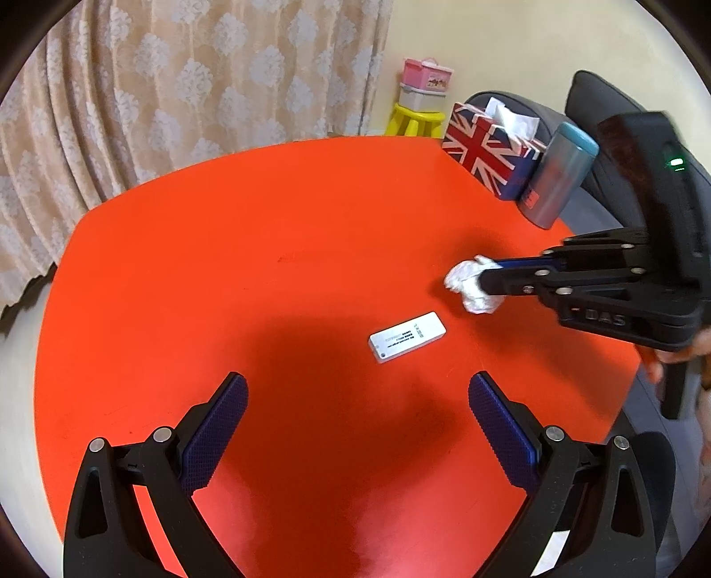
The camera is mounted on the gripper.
Would someone be mistaken to describe the small white box at 389,344 as smaller than the flag-patterned tissue box at 505,161?
Options: no | yes
-> no
Should a claim that the small white box at 389,344 takes up less space than the flag-patterned tissue box at 505,161 be corrected?
Options: no | yes
-> no
Turning the picture 90 degrees clockwise into portrait, which half would hold the white tissue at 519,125, the top or bottom?
Options: bottom | top
-> bottom
